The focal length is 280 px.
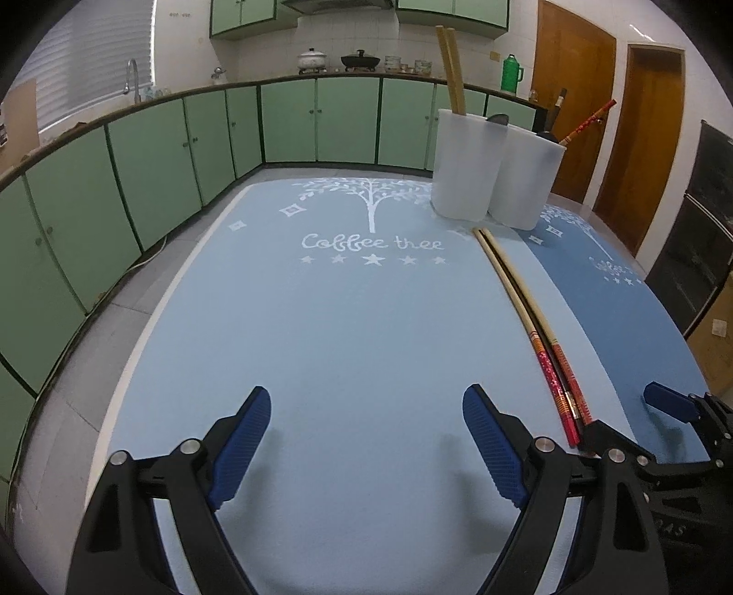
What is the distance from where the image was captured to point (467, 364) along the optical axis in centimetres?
16.4

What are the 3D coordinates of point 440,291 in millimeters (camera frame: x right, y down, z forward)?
(57, -15, 209)

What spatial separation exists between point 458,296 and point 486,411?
0.127 meters

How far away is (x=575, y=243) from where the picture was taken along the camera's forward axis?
0.978ft

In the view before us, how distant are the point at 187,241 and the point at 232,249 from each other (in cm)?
128.5

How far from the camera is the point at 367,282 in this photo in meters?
0.213

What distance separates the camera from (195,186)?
4.122 feet

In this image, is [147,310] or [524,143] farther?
[147,310]

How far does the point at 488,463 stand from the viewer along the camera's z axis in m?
0.084

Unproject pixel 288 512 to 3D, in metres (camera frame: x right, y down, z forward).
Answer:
(-0.035, 0.092, 0.101)

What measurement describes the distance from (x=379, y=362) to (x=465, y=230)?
195 millimetres

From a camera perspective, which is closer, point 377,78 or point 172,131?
point 172,131

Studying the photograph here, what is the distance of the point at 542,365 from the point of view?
16.2cm

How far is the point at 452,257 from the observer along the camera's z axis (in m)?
0.243

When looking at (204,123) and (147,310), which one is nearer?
(147,310)

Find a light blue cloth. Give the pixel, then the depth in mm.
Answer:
(320,343), 171 mm

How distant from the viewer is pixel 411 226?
0.279 meters

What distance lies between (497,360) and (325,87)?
2.135 metres
